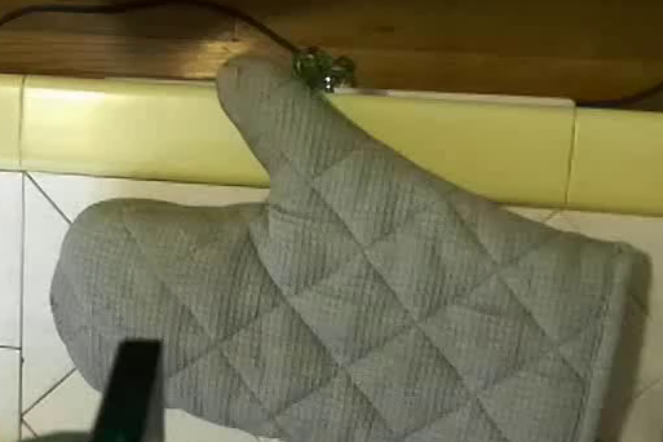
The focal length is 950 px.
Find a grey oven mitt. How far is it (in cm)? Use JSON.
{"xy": [387, 321], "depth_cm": 49.9}
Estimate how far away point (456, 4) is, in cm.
130.4
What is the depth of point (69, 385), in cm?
58.3
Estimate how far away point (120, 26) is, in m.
1.402
